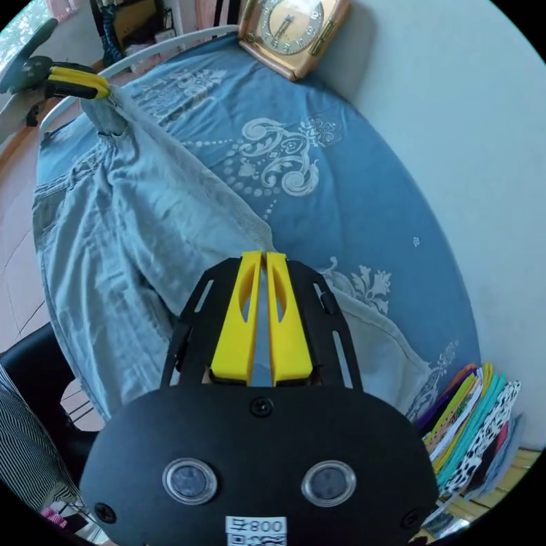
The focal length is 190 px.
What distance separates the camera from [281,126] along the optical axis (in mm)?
373

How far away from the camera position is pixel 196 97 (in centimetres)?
34.7

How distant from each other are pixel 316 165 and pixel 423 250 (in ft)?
1.10

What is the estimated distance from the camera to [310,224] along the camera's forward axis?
36.4 centimetres

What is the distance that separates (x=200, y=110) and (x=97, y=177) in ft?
0.97

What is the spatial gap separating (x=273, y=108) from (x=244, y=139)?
5.25 inches

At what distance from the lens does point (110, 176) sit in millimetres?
284

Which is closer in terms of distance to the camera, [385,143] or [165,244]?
[165,244]

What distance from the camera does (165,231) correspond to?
1.000 feet

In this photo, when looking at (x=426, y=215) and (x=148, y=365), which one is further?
(x=426, y=215)

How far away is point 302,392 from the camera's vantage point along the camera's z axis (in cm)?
5.1

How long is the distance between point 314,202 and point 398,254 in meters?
0.23

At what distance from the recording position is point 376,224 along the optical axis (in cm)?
38.3

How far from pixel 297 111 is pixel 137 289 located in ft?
1.77

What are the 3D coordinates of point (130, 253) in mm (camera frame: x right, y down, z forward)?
(-254, -30, 285)

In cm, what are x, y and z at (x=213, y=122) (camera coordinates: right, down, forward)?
(-13.7, -35.0, 35.2)

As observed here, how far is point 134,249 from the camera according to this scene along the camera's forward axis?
0.28 meters

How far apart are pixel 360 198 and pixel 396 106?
293 mm

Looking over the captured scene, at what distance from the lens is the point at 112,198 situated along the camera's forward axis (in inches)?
11.46

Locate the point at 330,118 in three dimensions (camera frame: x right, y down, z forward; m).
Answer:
(0.156, -0.398, 0.391)
